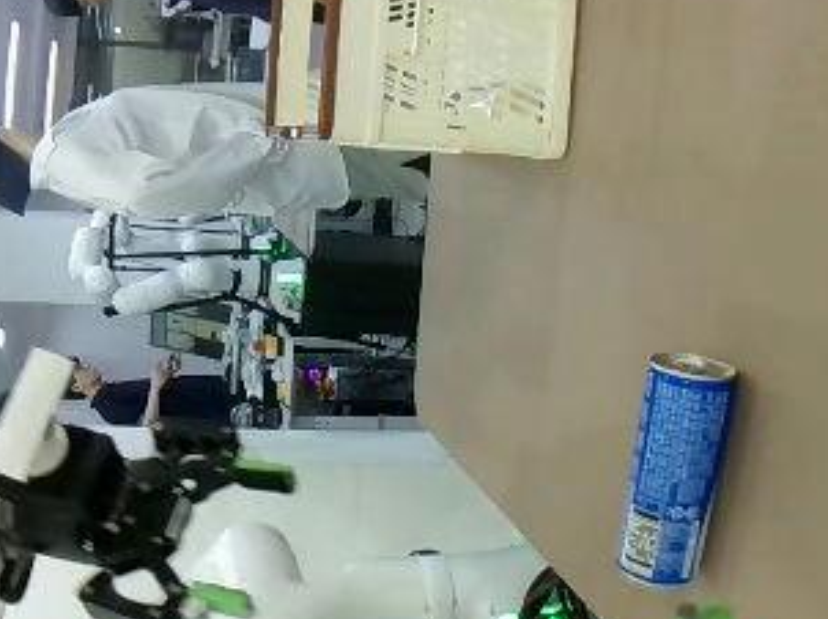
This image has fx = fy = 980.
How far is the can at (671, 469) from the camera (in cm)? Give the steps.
Real size ≈ 5.2 cm
Edge pixels: (633, 463), (719, 478)
Size in the image = √((719 − 633)² + (478 − 463)²) = 87 px
Distance = focal length × real size ÷ size in the image = 980 × 5.2 ÷ 87 = 58.6 cm
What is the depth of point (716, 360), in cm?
58.0
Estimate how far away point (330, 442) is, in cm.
220.6
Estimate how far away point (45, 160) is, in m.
1.886
